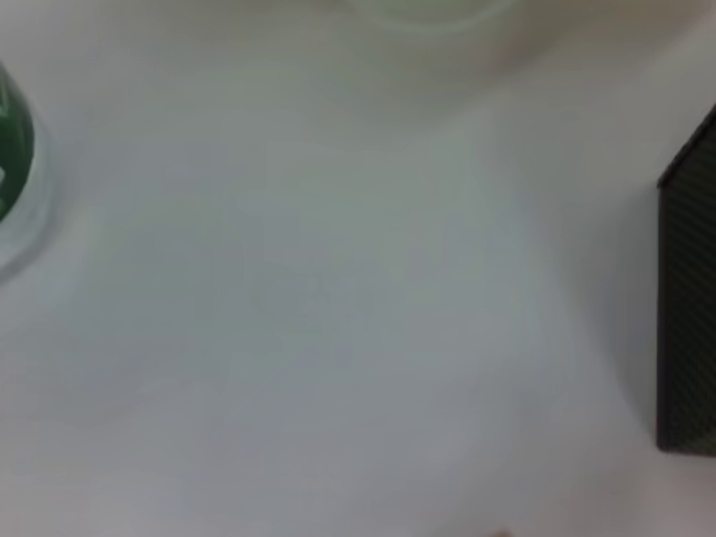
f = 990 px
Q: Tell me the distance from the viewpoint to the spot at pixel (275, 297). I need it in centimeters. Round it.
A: 25 cm
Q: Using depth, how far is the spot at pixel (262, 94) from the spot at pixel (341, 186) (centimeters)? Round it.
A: 3 cm
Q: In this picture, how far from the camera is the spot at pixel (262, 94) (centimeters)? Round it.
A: 27 cm
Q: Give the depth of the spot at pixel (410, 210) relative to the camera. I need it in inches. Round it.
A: 10 in
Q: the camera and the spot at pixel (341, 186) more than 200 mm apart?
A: Yes
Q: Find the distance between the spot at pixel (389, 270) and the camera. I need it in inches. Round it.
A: 10 in
